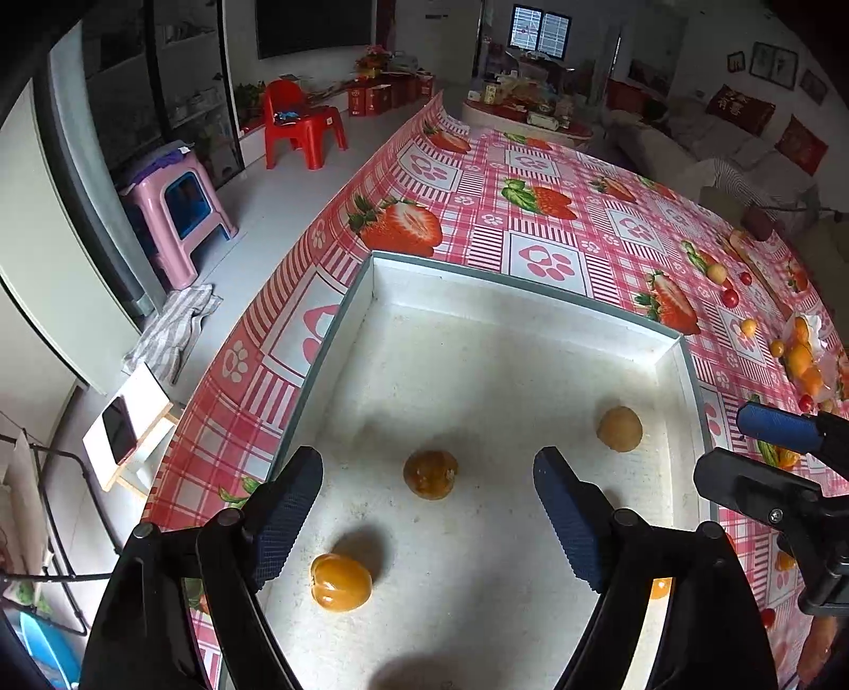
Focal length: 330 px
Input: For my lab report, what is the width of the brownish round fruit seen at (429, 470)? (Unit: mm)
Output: I'd estimate 21 millimeters.
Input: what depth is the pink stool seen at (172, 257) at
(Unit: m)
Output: Its depth is about 0.864 meters.
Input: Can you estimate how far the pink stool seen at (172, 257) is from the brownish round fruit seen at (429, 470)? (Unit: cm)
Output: Straight line: 124.5 centimeters.
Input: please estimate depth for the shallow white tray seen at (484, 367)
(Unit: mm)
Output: About 179 millimeters.
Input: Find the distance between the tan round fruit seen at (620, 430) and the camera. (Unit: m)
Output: Estimated at 0.143 meters.
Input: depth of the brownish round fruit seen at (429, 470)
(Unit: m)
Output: Depth: 0.126 meters.
